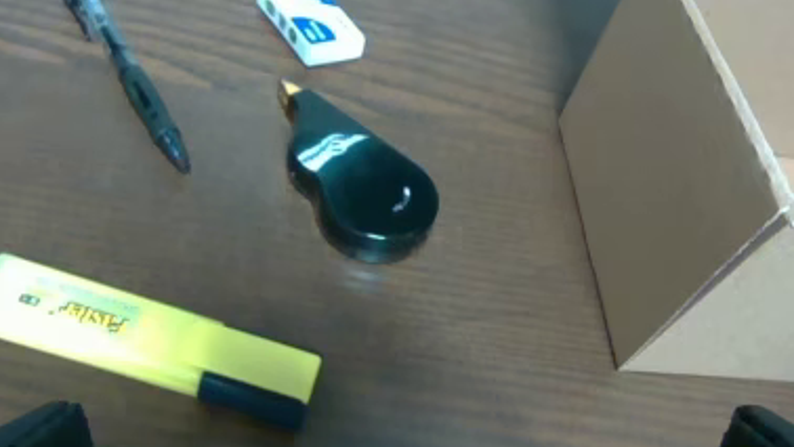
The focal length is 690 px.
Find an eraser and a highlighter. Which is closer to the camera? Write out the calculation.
Eraser: at (318, 30), depth ≈ 31.5 cm
Highlighter: at (13, 299), depth ≈ 20.6 cm
Compare the depths: 20.6 < 31.5
Closer to the camera: highlighter
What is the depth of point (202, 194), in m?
0.263
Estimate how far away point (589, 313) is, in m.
0.268
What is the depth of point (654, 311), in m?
0.234
